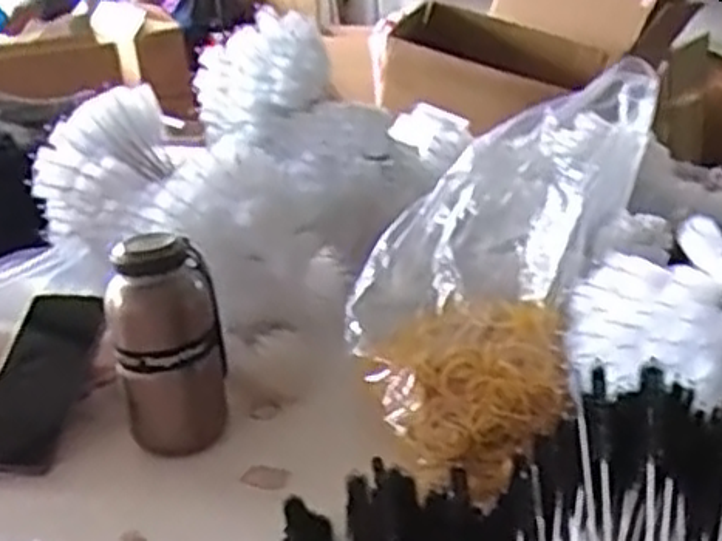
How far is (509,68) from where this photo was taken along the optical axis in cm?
205.6

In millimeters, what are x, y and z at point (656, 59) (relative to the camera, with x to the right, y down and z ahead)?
(709, -507, 2286)

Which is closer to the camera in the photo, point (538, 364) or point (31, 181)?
point (538, 364)

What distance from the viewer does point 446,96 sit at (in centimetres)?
202.4

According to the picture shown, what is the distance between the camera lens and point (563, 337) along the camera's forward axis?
0.660 m

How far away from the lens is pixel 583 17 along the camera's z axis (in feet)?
7.217

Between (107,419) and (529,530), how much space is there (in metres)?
0.392

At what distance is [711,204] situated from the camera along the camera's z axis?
95.5 cm

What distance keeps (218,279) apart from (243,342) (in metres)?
0.056

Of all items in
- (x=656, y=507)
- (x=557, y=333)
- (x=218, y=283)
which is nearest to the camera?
(x=656, y=507)

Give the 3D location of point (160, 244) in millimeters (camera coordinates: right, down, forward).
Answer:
(-146, -19, 699)

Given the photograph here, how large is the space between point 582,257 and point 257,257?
0.889ft

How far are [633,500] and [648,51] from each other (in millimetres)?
1936

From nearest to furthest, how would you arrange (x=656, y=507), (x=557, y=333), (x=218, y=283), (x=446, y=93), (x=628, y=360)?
1. (x=656, y=507)
2. (x=628, y=360)
3. (x=557, y=333)
4. (x=218, y=283)
5. (x=446, y=93)

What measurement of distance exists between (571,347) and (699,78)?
2285 mm

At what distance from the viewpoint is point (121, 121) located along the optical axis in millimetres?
895

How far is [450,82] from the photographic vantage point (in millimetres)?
2011

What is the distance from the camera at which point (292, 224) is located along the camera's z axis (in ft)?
2.689

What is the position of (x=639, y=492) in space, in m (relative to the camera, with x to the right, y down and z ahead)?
(0.144, 0.114, 0.492)

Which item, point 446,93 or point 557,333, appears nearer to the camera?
point 557,333

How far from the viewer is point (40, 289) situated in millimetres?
850

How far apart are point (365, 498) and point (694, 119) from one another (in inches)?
93.75

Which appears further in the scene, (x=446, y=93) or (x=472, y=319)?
(x=446, y=93)
